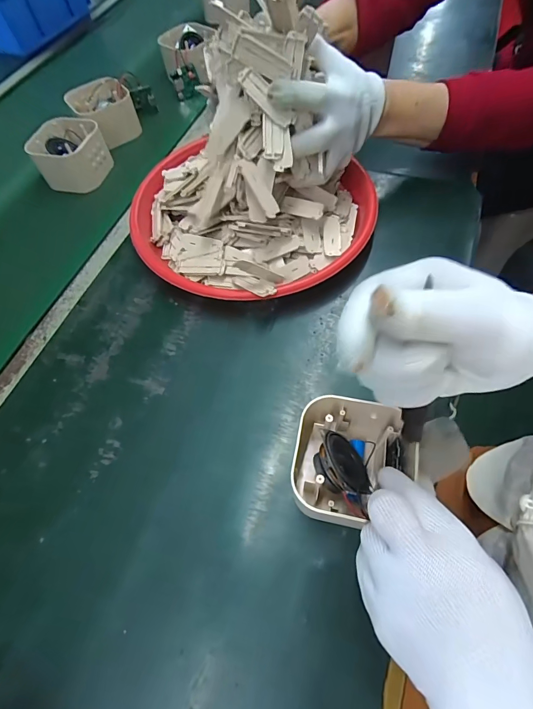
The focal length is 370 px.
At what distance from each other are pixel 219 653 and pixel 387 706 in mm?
119

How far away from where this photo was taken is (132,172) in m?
0.621

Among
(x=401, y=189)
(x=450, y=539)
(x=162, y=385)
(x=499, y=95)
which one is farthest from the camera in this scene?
(x=401, y=189)

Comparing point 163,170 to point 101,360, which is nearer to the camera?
point 101,360

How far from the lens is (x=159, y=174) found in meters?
0.483

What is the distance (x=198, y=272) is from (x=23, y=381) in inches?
8.51

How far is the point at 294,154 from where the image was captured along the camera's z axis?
35.7cm

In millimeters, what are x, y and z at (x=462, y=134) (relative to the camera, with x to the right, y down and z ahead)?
(230, -259, 436)

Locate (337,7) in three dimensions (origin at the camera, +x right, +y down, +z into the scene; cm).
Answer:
(8.4, -41.0, 43.8)

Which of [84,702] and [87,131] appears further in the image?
[87,131]

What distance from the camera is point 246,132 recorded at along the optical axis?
34.9 cm

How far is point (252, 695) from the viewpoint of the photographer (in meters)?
0.252

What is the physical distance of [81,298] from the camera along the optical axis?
43.0cm

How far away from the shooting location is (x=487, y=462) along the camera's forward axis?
0.423 meters

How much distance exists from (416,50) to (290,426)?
2.326ft

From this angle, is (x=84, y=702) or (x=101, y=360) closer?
(x=84, y=702)

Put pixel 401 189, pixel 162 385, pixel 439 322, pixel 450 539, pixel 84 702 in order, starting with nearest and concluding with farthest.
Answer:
pixel 439 322
pixel 450 539
pixel 84 702
pixel 162 385
pixel 401 189

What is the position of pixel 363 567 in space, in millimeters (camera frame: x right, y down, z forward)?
(61, 133, 231)

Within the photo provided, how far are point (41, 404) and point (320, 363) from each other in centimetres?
28.2

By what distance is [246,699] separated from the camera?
251 millimetres

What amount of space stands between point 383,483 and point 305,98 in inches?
12.98

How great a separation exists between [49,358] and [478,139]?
0.553 meters

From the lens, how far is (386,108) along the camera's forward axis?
399 millimetres
